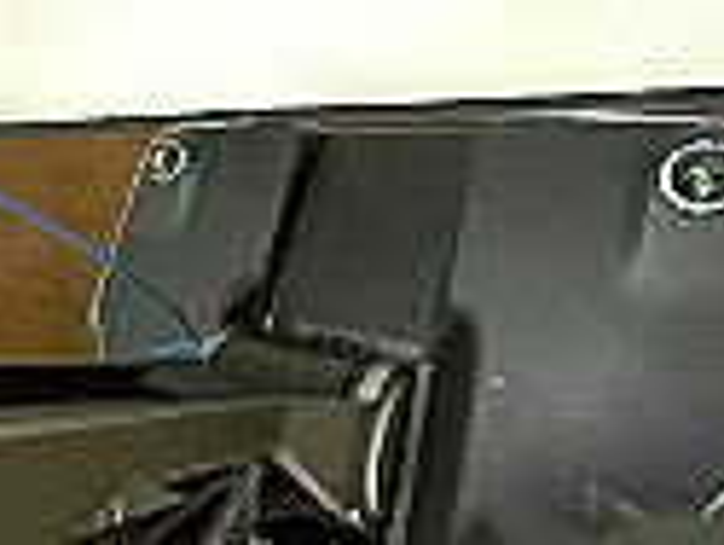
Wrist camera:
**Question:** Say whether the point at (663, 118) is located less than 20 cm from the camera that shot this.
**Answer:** no

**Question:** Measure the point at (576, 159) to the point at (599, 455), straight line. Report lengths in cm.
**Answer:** roughly 23 cm

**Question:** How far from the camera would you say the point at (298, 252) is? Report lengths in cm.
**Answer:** roughly 56 cm

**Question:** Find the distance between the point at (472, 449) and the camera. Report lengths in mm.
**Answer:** roughly 407 mm

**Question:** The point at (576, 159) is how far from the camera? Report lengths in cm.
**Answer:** roughly 44 cm

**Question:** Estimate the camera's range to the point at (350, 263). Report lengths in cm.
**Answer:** roughly 53 cm

